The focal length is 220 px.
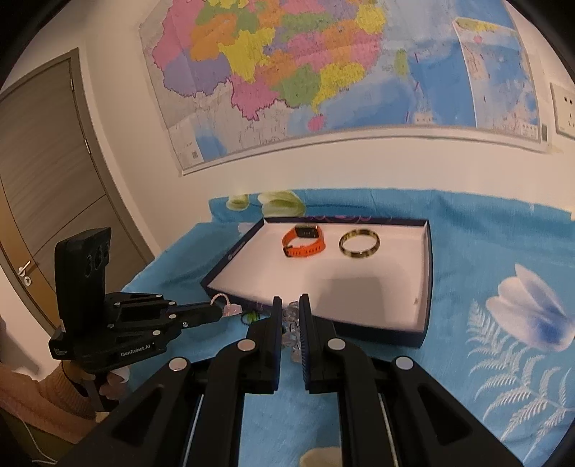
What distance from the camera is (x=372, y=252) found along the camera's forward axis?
11.53 inches

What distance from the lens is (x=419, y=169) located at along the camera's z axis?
0.302 metres

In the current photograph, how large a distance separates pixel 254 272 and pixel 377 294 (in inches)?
7.34

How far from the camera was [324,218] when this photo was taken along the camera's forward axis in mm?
359

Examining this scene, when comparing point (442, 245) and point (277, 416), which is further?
point (442, 245)

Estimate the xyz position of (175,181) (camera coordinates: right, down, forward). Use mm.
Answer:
(-410, -241, 699)

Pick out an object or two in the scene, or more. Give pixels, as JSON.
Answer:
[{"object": "clear crystal bracelet", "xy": [292, 336]}]

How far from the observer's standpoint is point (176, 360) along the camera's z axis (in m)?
0.066

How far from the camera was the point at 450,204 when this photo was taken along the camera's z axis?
0.284 metres

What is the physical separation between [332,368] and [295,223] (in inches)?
13.17

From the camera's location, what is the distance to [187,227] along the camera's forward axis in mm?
850

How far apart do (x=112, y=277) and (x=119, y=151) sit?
0.739 meters

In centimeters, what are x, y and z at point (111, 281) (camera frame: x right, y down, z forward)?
(-107.3, 20.0, 100.6)

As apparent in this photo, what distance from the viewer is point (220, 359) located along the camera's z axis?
0.070 meters

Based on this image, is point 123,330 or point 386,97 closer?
point 123,330

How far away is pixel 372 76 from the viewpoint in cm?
24.4

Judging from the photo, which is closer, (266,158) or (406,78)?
(406,78)

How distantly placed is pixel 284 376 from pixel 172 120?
695mm
